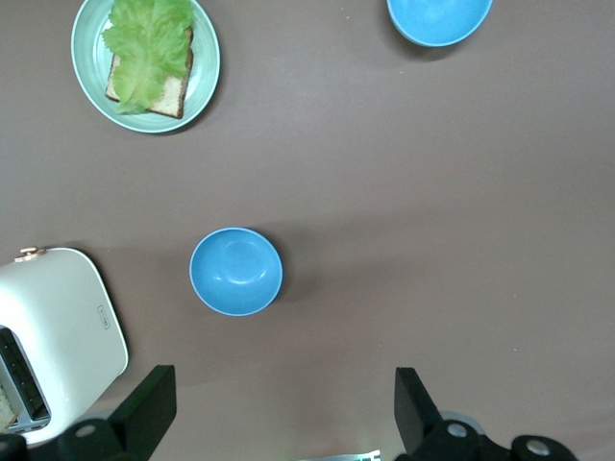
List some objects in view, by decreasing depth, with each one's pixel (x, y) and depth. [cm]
blue bowl: [235, 271], 58.7 cm
bread slice: [170, 104], 52.7 cm
light green plate: [91, 59], 52.1 cm
green lettuce leaf: [150, 38], 49.8 cm
white toaster: [62, 343], 48.1 cm

